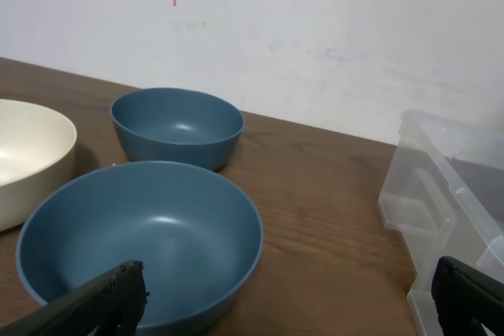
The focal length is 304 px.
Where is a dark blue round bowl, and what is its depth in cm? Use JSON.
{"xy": [142, 243], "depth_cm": 28.6}
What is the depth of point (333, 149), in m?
0.551
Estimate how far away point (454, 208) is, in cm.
25.1
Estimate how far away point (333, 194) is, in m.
0.431
